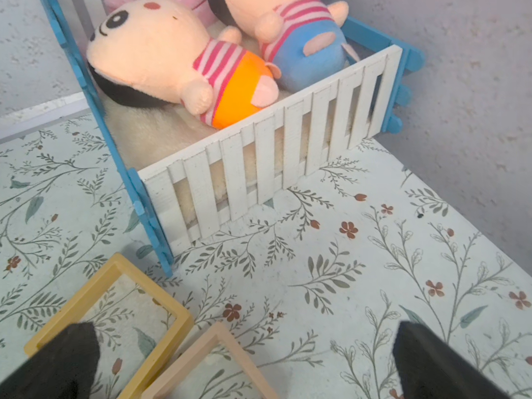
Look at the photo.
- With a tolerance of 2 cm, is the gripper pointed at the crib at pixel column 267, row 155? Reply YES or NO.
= NO
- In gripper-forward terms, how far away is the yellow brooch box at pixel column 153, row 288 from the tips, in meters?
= 0.129
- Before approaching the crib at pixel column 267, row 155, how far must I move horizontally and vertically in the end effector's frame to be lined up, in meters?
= 0.018 right / 0.040 down
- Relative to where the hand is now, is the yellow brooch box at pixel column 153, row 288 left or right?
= left
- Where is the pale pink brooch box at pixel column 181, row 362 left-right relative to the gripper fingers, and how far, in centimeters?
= 4.7 left
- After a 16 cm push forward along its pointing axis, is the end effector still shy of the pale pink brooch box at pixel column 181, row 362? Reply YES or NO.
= NO
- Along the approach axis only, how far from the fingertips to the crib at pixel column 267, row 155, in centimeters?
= 20.0
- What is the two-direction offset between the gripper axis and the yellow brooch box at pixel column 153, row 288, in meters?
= 0.076 left / 0.117 down
